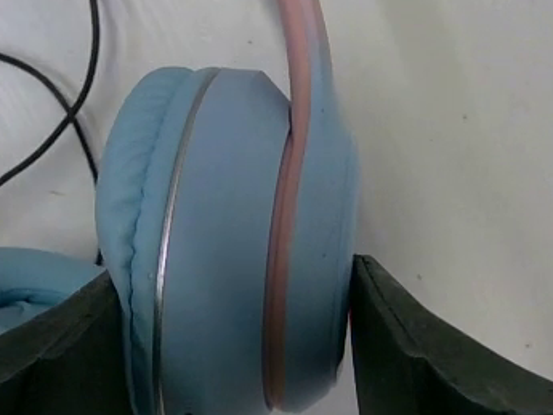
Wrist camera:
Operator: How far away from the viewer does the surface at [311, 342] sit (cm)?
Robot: 12 cm
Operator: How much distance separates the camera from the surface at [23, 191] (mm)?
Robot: 240 mm
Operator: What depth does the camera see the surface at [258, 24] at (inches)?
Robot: 9 in
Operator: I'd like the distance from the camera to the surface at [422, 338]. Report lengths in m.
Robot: 0.09 m
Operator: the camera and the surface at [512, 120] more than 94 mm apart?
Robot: yes
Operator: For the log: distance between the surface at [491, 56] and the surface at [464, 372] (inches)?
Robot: 7 in
